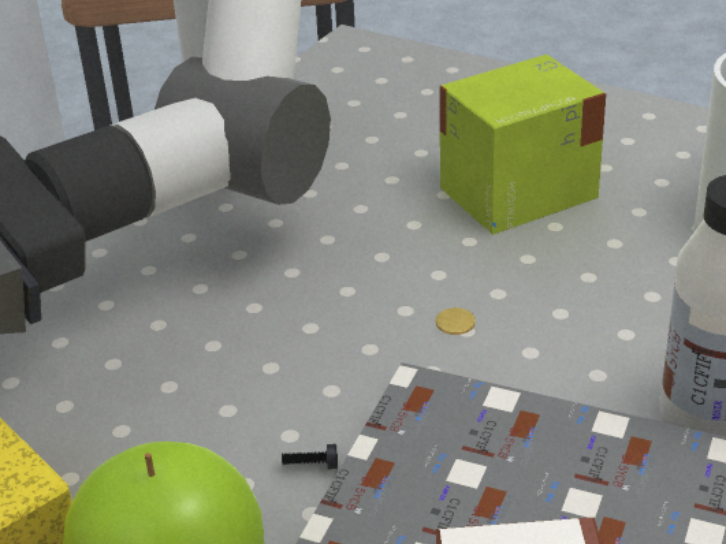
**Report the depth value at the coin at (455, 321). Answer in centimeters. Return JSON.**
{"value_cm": 66.6}

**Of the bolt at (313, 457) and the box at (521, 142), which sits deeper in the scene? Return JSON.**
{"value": "box"}

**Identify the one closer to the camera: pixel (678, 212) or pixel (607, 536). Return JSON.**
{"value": "pixel (607, 536)"}

